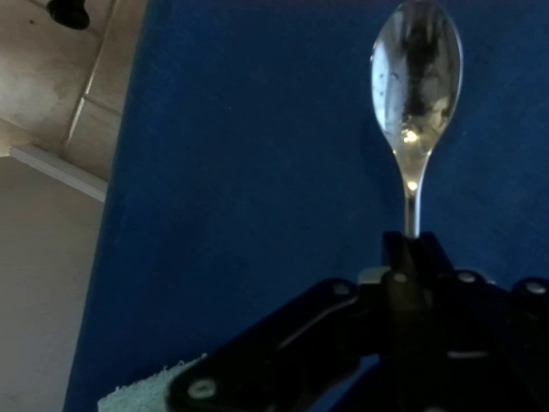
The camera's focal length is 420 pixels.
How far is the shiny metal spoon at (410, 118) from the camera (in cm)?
15.5
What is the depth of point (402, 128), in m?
0.160
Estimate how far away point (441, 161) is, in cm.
19.6
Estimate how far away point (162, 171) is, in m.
0.205
